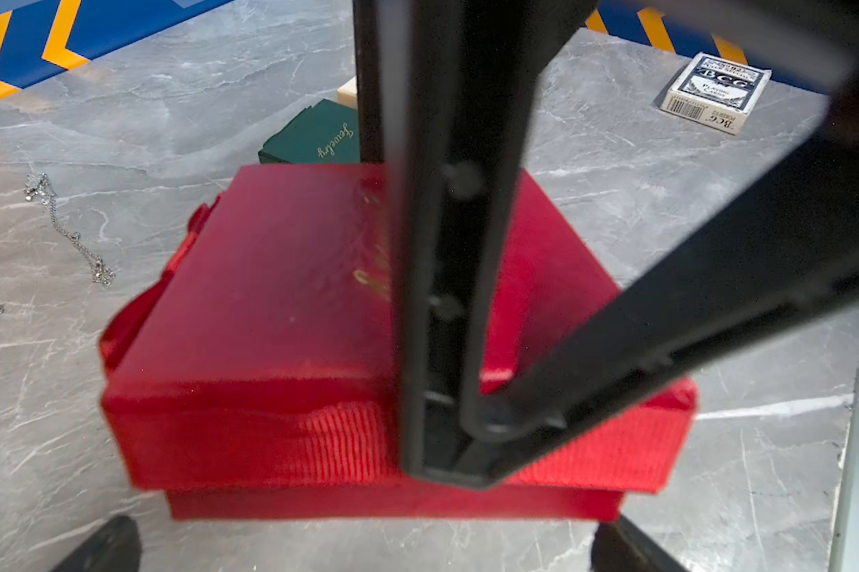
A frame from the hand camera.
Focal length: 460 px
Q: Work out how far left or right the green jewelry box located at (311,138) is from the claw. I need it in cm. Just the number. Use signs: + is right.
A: -4.4
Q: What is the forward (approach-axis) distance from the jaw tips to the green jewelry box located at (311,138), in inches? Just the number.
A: 11.7
